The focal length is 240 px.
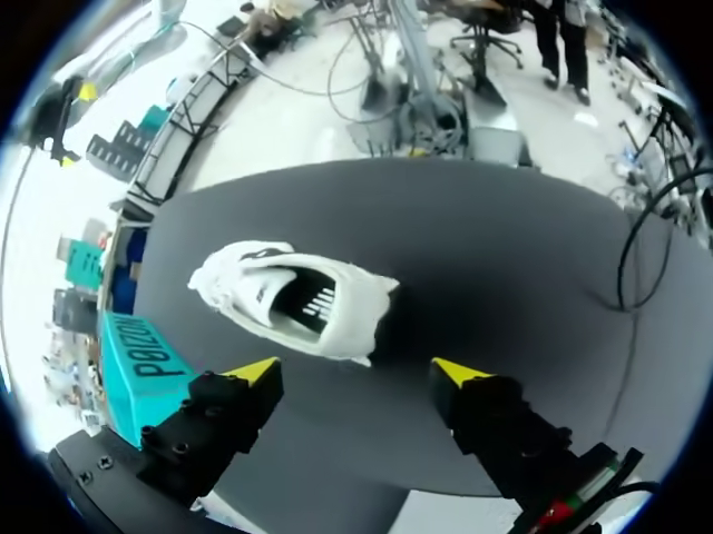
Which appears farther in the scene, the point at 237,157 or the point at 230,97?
the point at 230,97

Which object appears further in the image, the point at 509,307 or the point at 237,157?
the point at 237,157

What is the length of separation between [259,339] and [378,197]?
24.6cm

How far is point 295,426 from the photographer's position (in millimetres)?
250

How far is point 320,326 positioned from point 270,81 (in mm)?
3282

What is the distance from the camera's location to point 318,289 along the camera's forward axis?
240mm

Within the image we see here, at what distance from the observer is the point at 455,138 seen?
2.854ft

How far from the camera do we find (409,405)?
21.2cm

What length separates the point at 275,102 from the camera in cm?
183.5

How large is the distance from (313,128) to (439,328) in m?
1.760

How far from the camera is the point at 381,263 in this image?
25.6 centimetres

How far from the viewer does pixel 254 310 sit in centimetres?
19.8

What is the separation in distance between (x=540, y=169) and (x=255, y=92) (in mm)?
3129

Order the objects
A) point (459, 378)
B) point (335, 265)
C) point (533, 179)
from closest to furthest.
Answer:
point (459, 378), point (335, 265), point (533, 179)

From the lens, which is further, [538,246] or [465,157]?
[465,157]

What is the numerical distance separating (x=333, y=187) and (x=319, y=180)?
1.19 inches

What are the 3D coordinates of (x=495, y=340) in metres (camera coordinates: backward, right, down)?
(-0.196, 0.135, 0.067)

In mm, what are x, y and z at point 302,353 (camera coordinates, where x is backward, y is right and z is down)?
(-268, -67, 97)

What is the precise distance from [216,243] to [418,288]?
1.190ft

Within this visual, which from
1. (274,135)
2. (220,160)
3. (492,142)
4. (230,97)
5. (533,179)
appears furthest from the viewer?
(230,97)

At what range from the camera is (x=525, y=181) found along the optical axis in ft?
0.692

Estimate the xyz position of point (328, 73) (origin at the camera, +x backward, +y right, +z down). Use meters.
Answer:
(-1.669, -0.287, -1.940)

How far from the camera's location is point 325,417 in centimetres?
24.0
